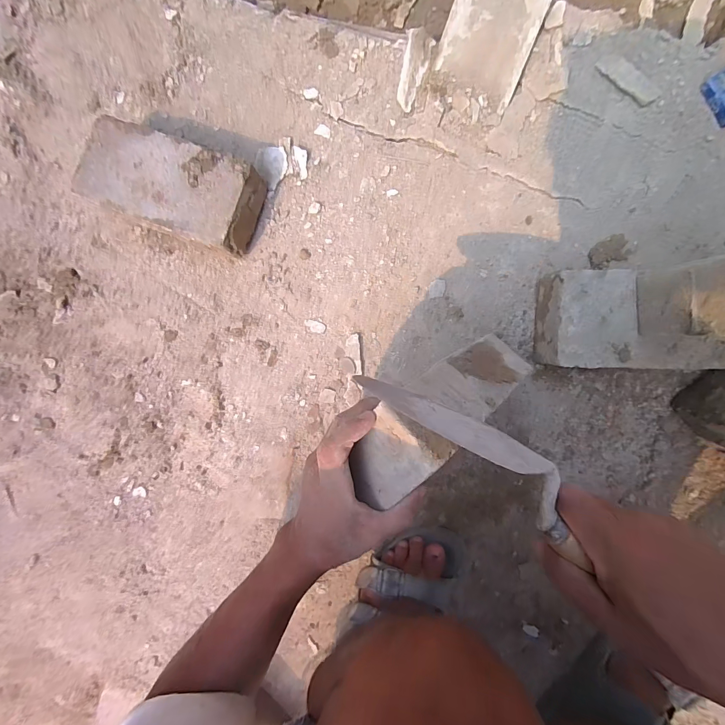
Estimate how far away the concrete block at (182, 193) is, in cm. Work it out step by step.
Opposite edges: (84, 150), (260, 216)
Real size: about 23.5 cm
Apparent size = sqrt((260 - 84)^2 + (216 - 150)^2) = 188 px
Focal length: about 350 px
Distance from the camera = focal length * real size / apparent size = 350 * 23.5 / 188 = 43.8 cm
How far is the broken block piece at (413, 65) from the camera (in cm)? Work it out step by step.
Opposite edges: (422, 28), (408, 113)
Real size: about 10.9 cm
Apparent size = sqrt((422 - 408)^2 + (113 - 28)^2) = 86 px
Distance from the camera = focal length * real size / apparent size = 350 * 10.9 / 86 = 44.4 cm
